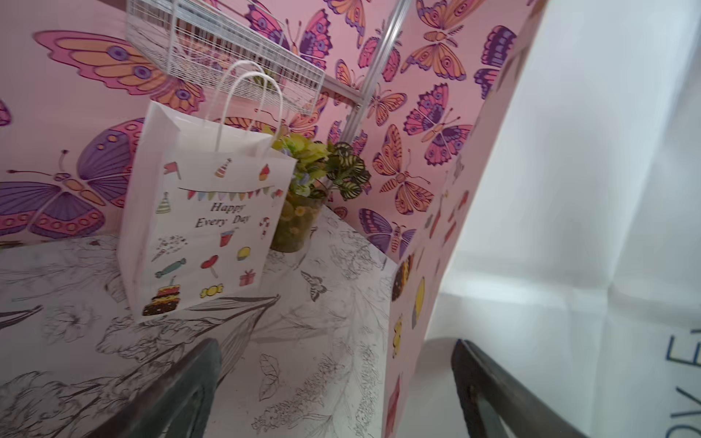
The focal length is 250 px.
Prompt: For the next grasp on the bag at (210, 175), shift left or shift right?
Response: The answer is left.

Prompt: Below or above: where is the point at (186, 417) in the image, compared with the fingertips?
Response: In the image, the point at (186, 417) is below the fingertips.

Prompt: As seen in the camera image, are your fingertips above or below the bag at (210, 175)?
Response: In the camera image, the fingertips are below the bag at (210, 175).

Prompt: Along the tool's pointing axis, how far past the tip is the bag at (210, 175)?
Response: Roughly 0.238 m.

